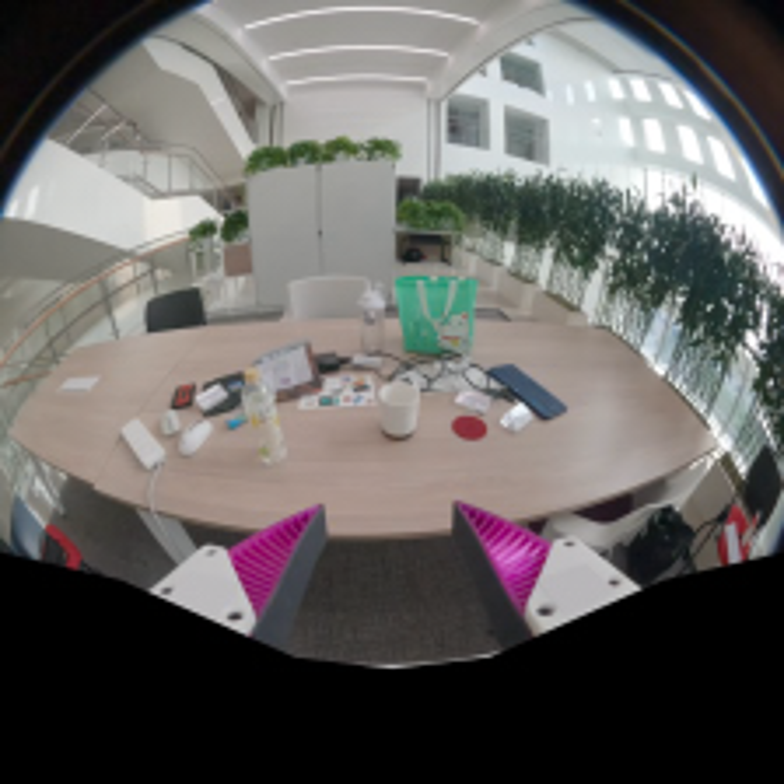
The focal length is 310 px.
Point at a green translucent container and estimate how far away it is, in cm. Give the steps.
Location: (435, 316)
Edges: (400, 315), (470, 315)
Size in the image = 470 - 400 = 70 px
True size ≈ 23.3 cm
Distance from the camera = focal length · true size / size in the image = 310 · 23.3 / 70 = 103.2 cm
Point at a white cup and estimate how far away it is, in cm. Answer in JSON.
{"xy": [397, 421], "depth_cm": 68.2}
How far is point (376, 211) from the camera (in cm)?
289.1
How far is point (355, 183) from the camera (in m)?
2.685
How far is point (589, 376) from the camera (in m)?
0.981
